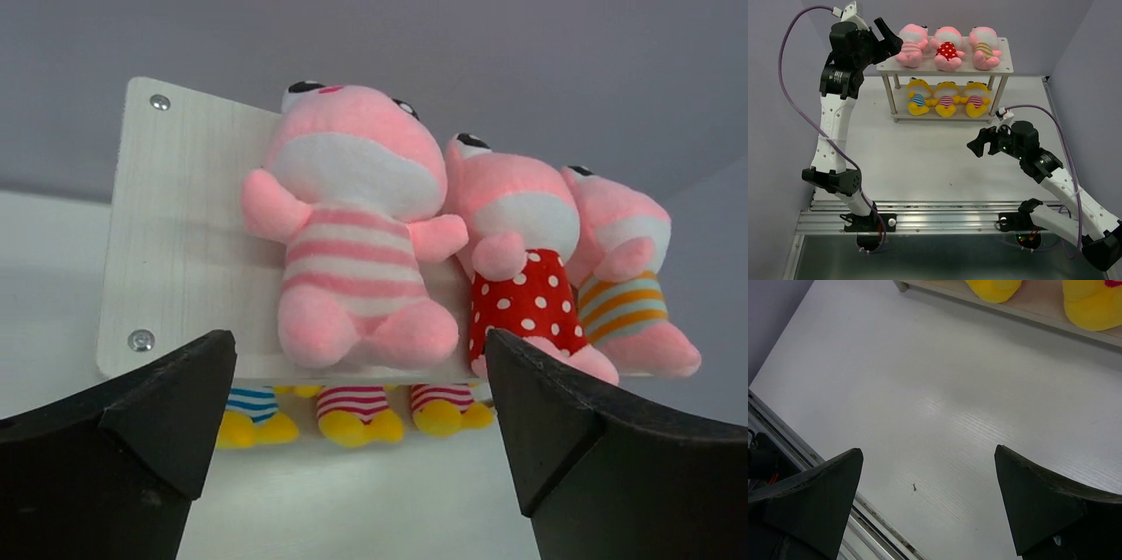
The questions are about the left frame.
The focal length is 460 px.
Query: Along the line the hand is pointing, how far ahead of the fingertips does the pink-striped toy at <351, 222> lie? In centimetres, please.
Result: That'd be 9.7 cm.
